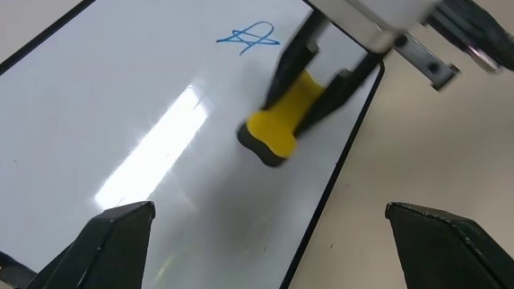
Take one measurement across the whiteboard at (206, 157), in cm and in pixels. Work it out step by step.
Actual size: about 19.7 cm
Opposite edges: (33, 50), (310, 221)
Size in the image = sqrt((310 - 33)^2 + (221 - 50)^2) = 326 px
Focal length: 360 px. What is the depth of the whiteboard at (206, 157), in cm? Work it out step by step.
Depth = focal length * actual size / size in the image = 360 * 19.7 / 326 = 21.8 cm
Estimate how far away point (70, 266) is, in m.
0.064
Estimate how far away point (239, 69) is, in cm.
25.4
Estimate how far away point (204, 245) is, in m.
0.206
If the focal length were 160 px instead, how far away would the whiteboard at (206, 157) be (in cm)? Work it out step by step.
Depth = focal length * actual size / size in the image = 160 * 19.7 / 326 = 9.7 cm
